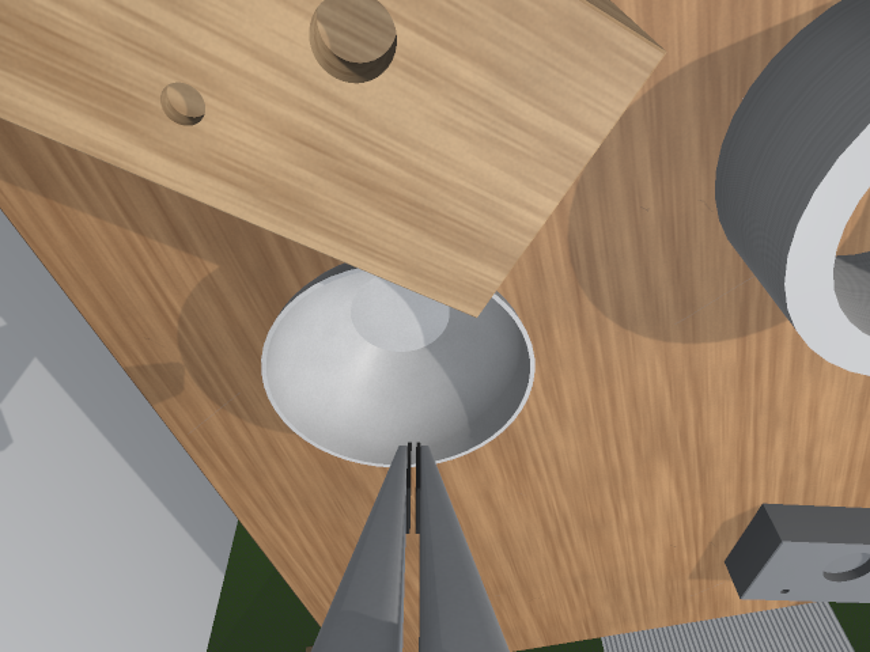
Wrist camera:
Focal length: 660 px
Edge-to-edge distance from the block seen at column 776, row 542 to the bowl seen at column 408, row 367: 15.9 cm
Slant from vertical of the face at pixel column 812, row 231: 90 degrees
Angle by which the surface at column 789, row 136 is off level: 90 degrees
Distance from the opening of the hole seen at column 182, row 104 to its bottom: 0.4 cm
